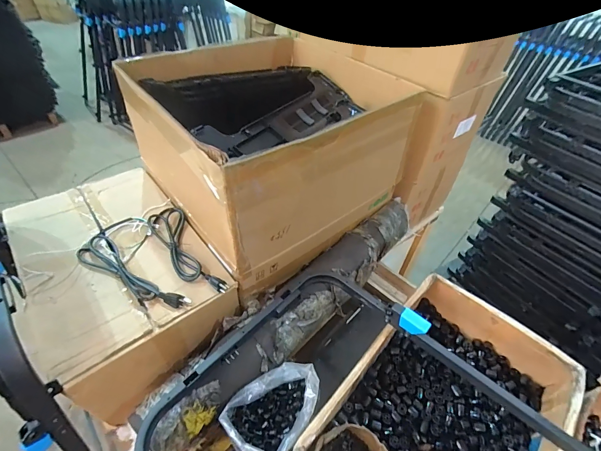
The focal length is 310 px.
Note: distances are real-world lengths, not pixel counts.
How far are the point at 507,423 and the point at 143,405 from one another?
2.367 feet

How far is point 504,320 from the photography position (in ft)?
2.301

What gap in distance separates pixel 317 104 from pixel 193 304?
615 mm

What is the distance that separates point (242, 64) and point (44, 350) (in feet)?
2.827

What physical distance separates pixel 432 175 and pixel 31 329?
1.068 metres

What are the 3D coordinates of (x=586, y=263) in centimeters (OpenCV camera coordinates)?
(106.2, 14.3, 116.8)

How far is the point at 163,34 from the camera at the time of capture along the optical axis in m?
2.339

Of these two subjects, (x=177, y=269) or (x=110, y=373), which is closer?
(x=110, y=373)

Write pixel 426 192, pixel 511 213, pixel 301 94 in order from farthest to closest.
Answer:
pixel 511 213 → pixel 426 192 → pixel 301 94

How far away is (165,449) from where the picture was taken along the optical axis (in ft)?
1.748

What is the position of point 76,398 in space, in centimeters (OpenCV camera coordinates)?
(-38.0, 29.4, 53.3)

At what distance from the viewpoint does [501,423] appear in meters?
0.657

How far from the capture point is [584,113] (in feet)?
3.453

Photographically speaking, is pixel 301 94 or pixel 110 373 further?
pixel 301 94

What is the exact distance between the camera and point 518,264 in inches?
55.35

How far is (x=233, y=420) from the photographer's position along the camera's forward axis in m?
0.587

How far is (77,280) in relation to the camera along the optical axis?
66.1cm

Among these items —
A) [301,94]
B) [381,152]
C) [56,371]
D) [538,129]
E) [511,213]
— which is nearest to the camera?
[56,371]

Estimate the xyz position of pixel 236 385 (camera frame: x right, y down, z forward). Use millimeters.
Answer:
(-123, 309, 605)

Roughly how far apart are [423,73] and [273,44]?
49.0 cm

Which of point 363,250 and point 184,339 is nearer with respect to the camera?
point 184,339

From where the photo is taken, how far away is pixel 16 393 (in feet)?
1.468

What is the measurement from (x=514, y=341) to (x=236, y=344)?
2.049 feet
